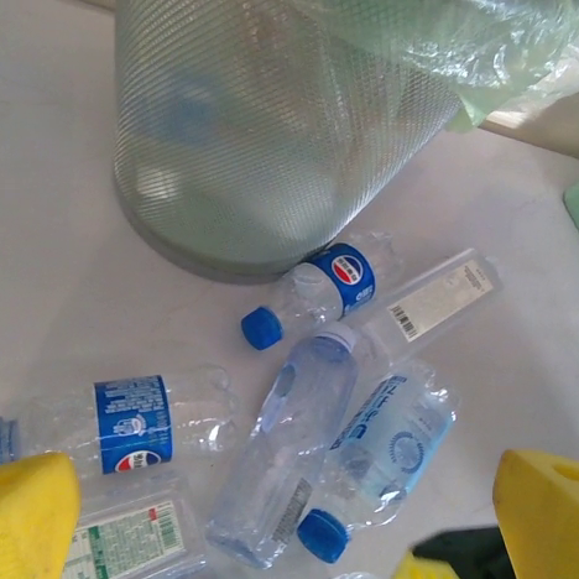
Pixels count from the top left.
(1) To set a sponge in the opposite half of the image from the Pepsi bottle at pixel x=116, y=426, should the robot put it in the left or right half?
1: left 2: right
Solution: 2
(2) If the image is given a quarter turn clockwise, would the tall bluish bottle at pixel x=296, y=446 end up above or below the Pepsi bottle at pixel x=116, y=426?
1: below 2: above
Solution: 1
